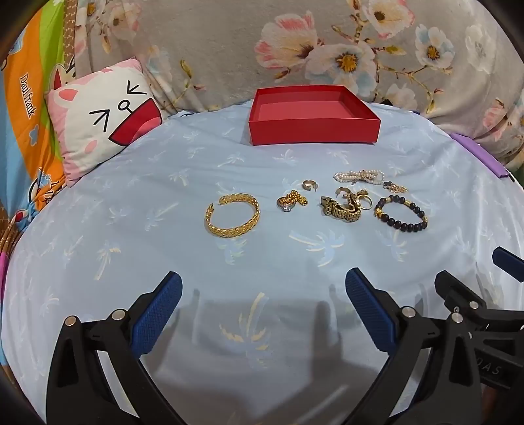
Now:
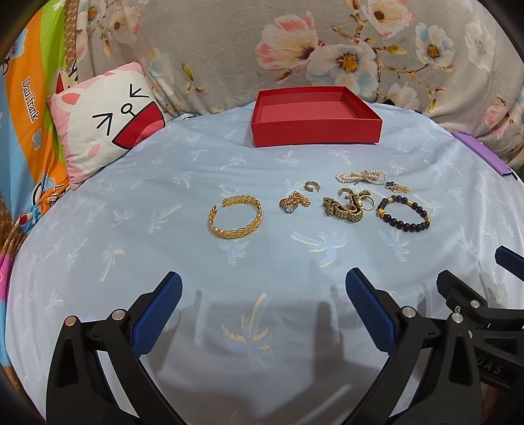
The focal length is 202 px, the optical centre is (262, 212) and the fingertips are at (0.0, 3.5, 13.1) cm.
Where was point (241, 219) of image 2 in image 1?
[238, 217]
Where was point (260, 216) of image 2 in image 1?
[257, 215]
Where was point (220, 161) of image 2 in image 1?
[217, 158]
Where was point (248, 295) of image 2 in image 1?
[245, 294]
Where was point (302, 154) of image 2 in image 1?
[300, 153]
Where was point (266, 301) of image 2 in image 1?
[264, 301]
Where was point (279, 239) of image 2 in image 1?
[277, 238]
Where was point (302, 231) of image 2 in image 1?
[300, 230]
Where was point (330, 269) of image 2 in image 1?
[328, 268]
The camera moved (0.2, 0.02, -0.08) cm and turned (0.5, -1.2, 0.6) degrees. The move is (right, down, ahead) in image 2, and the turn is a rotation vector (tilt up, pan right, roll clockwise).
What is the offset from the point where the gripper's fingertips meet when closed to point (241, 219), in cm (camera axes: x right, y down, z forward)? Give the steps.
Same point in image 1: (238, 217)
Lens distortion: small
Corrected for the turn = (238, 217) rotated by (-0.5, 1.2, -0.6) degrees = (242, 219)
Disparity in x = 242 - 241 = 1 px, too small to triangulate
Depth ~ 21.2 cm
Right of the camera = (x - centre x) * depth / focal length = (241 - 262) * 21.2 / 202 = -2.2 cm
Down from the camera = (y - centre y) * depth / focal length = (219 - 212) * 21.2 / 202 = 0.7 cm
From the fingertips = (right, down, depth) - fingertips = (-2.2, 0.7, 21.2) - (0.0, 3.5, 13.1) = (-2.2, -2.8, 8.1) cm
Between the fingers? no
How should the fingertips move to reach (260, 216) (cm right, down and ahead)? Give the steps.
Same point in image 1: (257, 215)
Lens distortion: small
Corrected for the turn = (257, 215) rotated by (-0.5, 1.2, -0.6) degrees = (261, 217)
Disparity in x = 261 - 260 = 1 px, too small to triangulate
Depth ~ 20.9 cm
Right of the camera = (x - centre x) * depth / focal length = (260 - 262) * 20.9 / 202 = -0.2 cm
Down from the camera = (y - centre y) * depth / focal length = (216 - 212) * 20.9 / 202 = 0.4 cm
From the fingertips = (right, down, depth) - fingertips = (-0.2, 0.4, 20.9) - (0.0, 3.5, 13.1) = (-0.2, -3.1, 7.8) cm
Between the fingers? no
